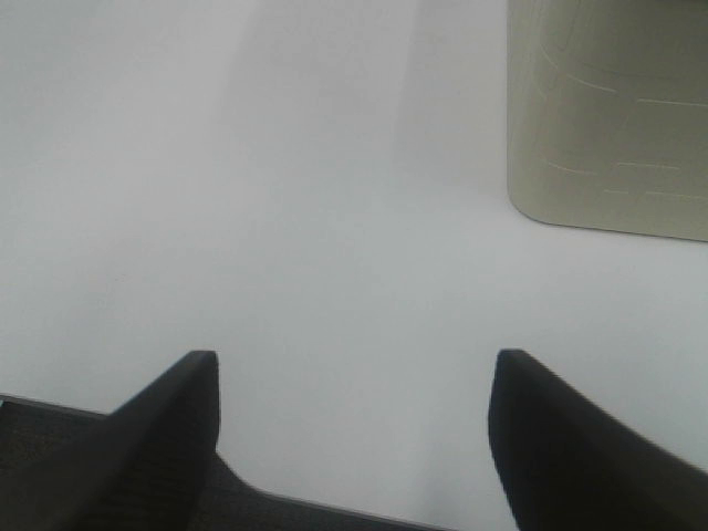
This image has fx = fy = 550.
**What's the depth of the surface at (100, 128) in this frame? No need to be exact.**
18 inches

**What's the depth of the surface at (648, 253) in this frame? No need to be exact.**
15 inches

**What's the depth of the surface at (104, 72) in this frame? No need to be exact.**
19 inches

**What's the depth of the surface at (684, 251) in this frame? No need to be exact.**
15 inches

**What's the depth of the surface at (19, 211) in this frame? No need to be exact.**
16 inches

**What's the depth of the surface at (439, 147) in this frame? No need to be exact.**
17 inches

